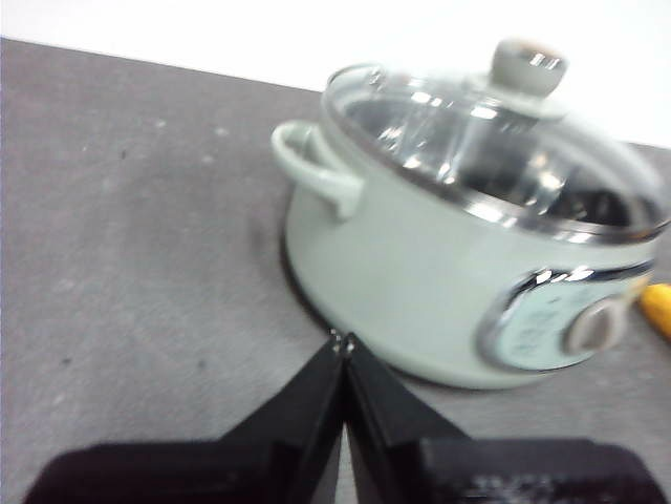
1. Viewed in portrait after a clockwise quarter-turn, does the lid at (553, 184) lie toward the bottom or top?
Bottom
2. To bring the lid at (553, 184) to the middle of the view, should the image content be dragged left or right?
Left
